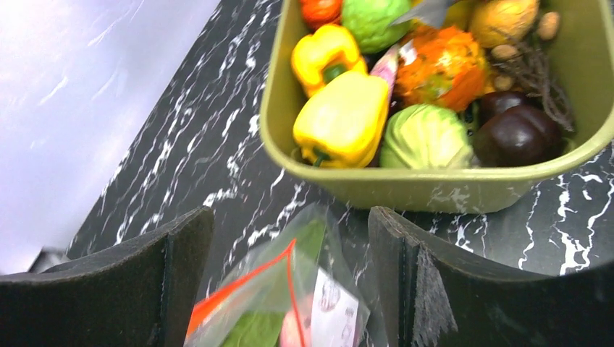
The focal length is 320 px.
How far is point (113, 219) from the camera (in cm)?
56.0
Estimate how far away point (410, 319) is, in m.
0.10
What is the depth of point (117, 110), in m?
0.61
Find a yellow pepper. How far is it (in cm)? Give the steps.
Pixel: (326, 56)
Opposite edges: (294, 72), (356, 43)
Span in pixels = √((356 - 294)² + (72 - 43)²) = 68 px
Actual span ≈ 6.7 cm
Distance from the camera = focal length × actual span / span in pixels = 320 × 6.7 / 68 = 31.5 cm
